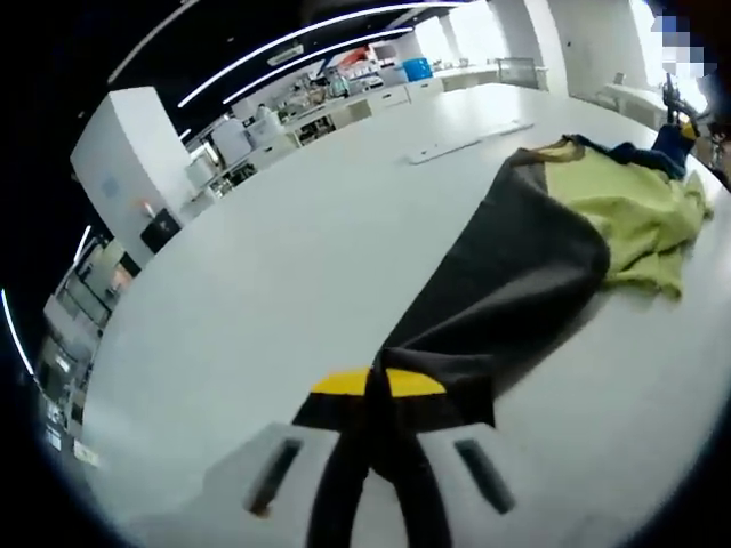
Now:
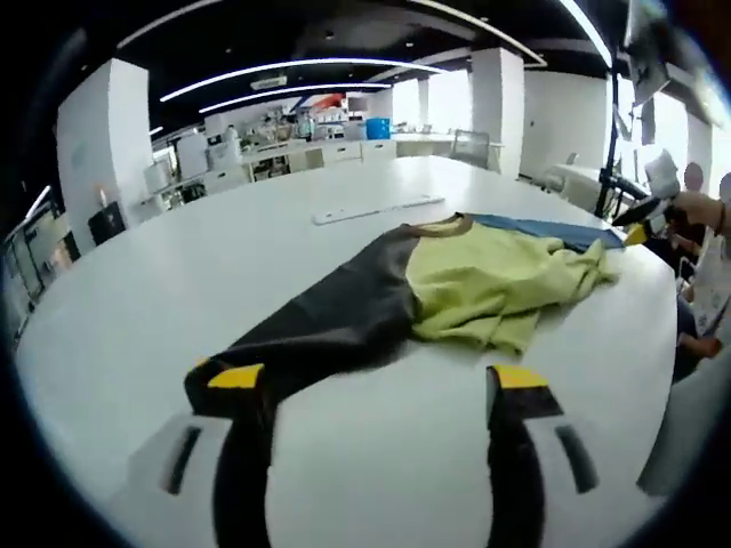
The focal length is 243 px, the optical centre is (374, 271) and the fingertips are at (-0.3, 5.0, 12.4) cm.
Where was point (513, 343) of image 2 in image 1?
[674, 284]
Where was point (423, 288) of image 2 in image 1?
[592, 220]
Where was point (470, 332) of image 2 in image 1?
[646, 274]
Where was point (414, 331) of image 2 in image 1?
[606, 273]
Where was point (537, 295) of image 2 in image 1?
[681, 229]
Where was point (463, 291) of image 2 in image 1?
[617, 226]
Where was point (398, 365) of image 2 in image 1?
[596, 321]
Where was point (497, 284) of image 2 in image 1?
[652, 217]
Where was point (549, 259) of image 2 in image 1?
[673, 190]
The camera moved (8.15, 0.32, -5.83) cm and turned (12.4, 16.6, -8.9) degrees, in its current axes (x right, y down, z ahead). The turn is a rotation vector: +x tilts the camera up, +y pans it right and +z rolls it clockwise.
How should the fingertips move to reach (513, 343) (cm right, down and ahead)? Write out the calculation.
In image 1: (674, 284)
Lens distortion: too large to triangulate
Depth by eye ≈ 19.0 cm
Right of the camera ≈ 12.7 cm
Down from the camera ≈ 6.6 cm
Offset = (right, down, depth) - fingertips = (12.7, 6.6, 19.0) - (-0.3, 5.0, 12.4) = (13.0, 1.6, 6.6) cm
Would closing now pinch that exact spot? no
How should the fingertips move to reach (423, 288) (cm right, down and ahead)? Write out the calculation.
In image 1: (592, 220)
Lens distortion: too large to triangulate
Depth by eye ≈ 24.7 cm
Right of the camera = (x - centre x) × depth / focal length = (423 - 374) × 24.7 / 243 = 5.0 cm
Down from the camera = (y - centre y) × depth / focal length = (288 - 271) × 24.7 / 243 = 1.7 cm
Offset = (right, down, depth) - fingertips = (5.0, 1.7, 24.7) - (-0.3, 5.0, 12.4) = (5.3, -3.3, 12.3) cm
Would closing now pinch that exact spot? no
